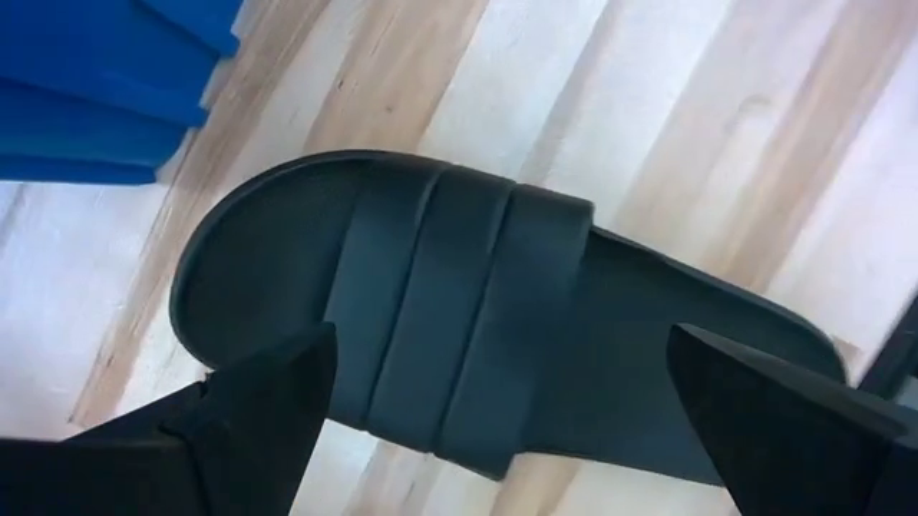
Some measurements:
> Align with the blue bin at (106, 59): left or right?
left
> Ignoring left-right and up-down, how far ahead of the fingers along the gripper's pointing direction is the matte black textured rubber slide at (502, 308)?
0.038 m
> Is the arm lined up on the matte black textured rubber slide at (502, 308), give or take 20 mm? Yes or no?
yes
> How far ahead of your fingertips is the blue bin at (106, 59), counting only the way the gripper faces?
0.051 m
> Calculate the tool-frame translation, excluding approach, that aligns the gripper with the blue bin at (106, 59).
left by 0.115 m, up by 0.065 m
